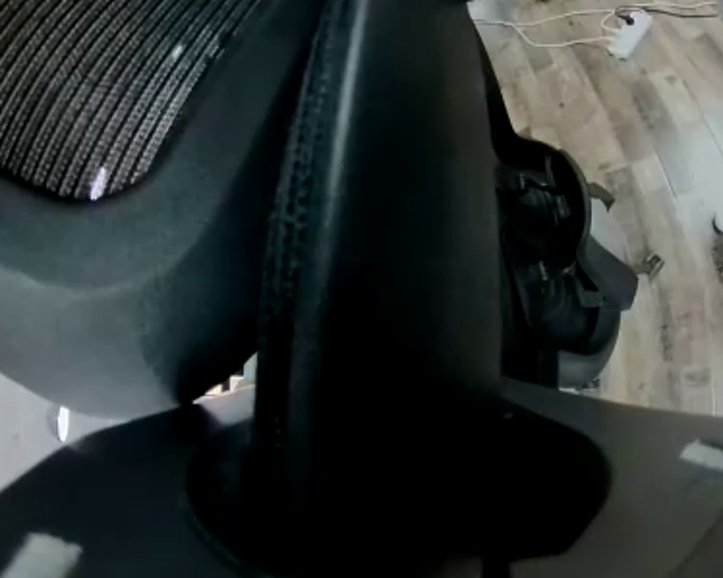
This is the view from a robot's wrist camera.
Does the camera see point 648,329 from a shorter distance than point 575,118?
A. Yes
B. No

A. Yes

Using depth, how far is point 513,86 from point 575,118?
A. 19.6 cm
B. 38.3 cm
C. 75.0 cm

B. 38.3 cm

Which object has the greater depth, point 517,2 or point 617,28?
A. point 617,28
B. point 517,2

B. point 517,2

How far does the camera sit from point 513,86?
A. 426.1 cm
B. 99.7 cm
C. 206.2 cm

B. 99.7 cm

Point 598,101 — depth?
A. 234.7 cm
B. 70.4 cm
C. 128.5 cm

B. 70.4 cm

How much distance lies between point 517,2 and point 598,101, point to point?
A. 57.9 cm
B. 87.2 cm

B. 87.2 cm

